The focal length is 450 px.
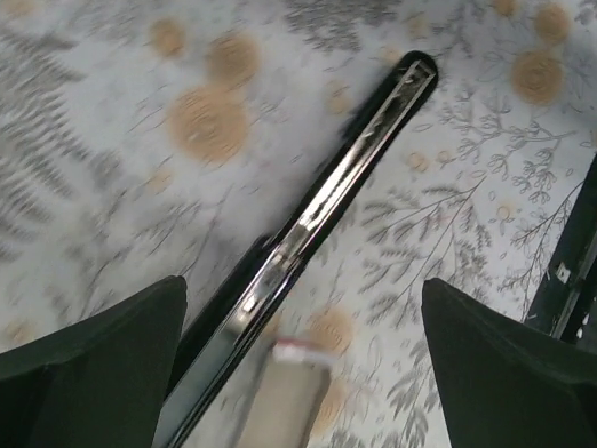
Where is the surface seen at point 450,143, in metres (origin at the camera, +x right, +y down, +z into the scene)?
(0.098, -0.052, 0.284)

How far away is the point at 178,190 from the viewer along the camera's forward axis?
0.838ft

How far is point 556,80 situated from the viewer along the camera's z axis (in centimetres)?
29.9

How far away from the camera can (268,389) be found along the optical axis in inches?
10.10

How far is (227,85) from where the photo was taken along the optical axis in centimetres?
26.3

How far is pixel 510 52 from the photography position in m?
0.29

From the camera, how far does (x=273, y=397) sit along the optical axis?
25.7 centimetres

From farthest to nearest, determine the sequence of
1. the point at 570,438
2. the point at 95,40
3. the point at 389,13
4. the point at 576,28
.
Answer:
the point at 576,28 → the point at 389,13 → the point at 95,40 → the point at 570,438

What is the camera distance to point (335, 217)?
258 mm

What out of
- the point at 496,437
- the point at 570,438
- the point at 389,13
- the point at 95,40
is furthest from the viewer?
the point at 389,13

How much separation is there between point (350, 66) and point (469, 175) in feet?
0.34

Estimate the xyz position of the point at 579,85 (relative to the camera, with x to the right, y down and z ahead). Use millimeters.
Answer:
(196, -97, 302)

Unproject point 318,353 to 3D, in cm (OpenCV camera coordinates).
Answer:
(1.2, 7.7, 26.3)

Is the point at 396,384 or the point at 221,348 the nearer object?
the point at 221,348

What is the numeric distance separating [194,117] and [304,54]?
77 mm

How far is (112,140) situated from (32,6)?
3.33 inches

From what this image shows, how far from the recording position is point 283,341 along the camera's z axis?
0.26 m

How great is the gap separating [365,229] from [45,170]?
0.18 meters

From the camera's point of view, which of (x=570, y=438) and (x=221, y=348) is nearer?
(x=570, y=438)

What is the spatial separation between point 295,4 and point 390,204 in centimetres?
13.6

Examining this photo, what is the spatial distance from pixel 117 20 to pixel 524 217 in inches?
10.96

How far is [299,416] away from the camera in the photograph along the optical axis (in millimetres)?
258
